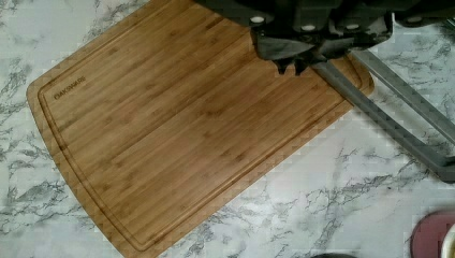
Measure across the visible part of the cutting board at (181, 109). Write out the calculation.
True span ≈ 29.8 cm
Opposite edges: (117, 24), (242, 190)
Span in pixels = sqrt((242 - 117)^2 + (190 - 24)^2) = 208 px
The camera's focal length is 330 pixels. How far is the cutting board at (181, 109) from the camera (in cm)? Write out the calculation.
Depth = focal length * true span / span in pixels = 330 * 29.8 / 208 = 47.3 cm
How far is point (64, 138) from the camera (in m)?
0.451
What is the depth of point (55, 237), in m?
0.440
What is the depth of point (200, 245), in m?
0.434
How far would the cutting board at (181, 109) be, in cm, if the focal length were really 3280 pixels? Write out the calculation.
Depth = focal length * true span / span in pixels = 3280 * 29.8 / 208 = 469.9 cm
